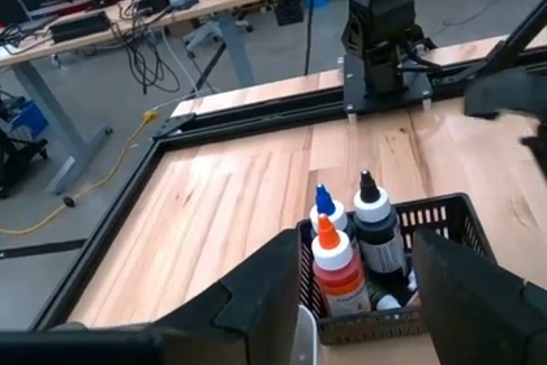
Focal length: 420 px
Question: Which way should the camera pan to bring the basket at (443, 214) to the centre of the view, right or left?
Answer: right

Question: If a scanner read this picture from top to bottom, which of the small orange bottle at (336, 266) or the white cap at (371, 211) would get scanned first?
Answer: the white cap

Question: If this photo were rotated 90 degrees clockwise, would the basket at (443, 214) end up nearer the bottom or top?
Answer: bottom

